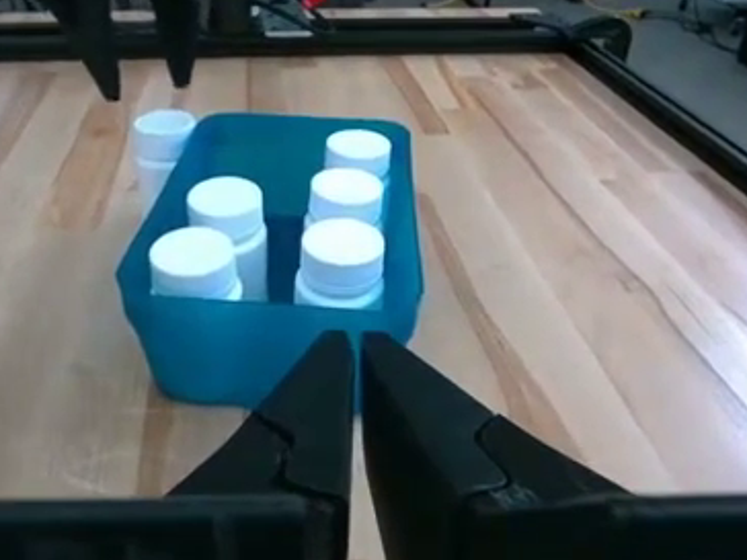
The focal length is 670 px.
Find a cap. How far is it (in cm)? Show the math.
Position in the image: (193, 257)
Opposite edges: (150, 263), (234, 263)
Size in the image = 234 - 150 = 84 px
Real size ~ 3.4 cm
Depth = focal length * real size / size in the image = 670 * 3.4 / 84 = 27.1 cm
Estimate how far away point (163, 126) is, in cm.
39.2
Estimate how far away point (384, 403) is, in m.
0.083
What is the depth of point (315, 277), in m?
0.281
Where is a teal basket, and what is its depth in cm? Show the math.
Position in the image: (224, 347)
Opposite edges: (122, 261), (419, 261)
Size in the image = 419 - 122 = 297 px
Real size ~ 12.9 cm
Depth = focal length * real size / size in the image = 670 * 12.9 / 297 = 29.1 cm
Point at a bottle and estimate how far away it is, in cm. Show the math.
Position in the image: (339, 277)
Opposite edges: (301, 261), (381, 265)
Size in the image = sqrt((381 - 301)**2 + (265 - 261)**2) = 80 px
Real size ~ 3.3 cm
Depth = focal length * real size / size in the image = 670 * 3.3 / 80 = 27.6 cm
